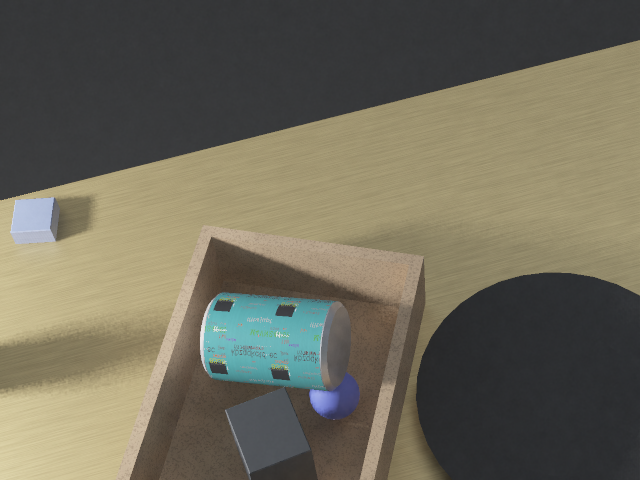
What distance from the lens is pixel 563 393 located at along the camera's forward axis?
1092 mm

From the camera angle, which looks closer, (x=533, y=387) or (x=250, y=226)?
(x=533, y=387)

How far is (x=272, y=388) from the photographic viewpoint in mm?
1121

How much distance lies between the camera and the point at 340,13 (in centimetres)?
228.7

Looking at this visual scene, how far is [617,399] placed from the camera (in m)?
1.085

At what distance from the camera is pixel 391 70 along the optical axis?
7.211 ft

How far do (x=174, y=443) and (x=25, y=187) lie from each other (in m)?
1.115

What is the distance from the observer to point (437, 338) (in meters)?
1.119

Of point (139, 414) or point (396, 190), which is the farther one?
point (396, 190)

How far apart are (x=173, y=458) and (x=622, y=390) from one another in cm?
38.8

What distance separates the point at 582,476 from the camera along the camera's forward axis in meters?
1.047

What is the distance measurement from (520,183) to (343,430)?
1.017ft

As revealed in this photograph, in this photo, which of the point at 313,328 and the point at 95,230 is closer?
the point at 313,328

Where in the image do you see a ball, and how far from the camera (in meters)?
(337, 399), 1.067 meters

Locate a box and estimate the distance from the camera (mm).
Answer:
(271,439), 1010 mm

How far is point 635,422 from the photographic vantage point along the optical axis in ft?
3.514

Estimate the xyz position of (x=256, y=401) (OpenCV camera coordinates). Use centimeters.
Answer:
(-5.1, 13.0, 103.1)

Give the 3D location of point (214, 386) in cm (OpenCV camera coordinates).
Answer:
(-9.3, 12.9, 112.7)

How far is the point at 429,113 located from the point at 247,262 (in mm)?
267
